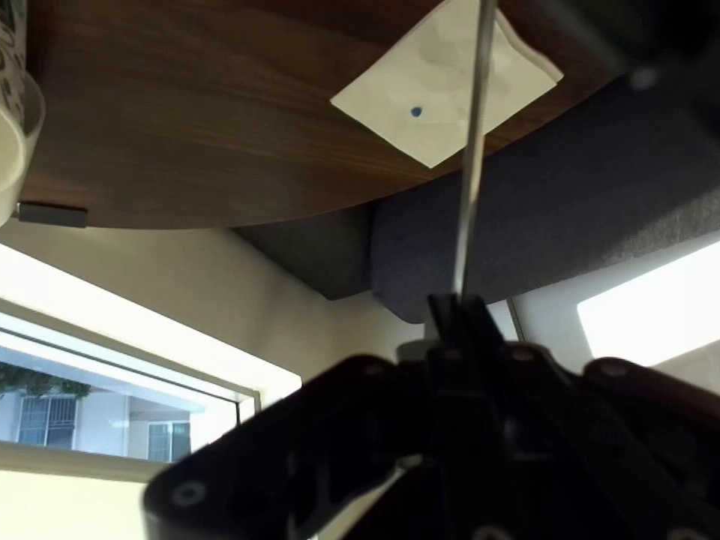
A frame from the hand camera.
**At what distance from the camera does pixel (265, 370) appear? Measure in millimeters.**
Approx. 1417mm.

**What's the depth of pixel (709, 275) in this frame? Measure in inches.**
Approx. 58.1in.

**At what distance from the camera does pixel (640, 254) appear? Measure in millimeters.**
Approx. 1396mm.

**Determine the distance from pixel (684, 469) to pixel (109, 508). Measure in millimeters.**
Approx. 1011mm.

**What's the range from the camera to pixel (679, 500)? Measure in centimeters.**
Approx. 7.6cm.

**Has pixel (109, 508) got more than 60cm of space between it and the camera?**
Yes.

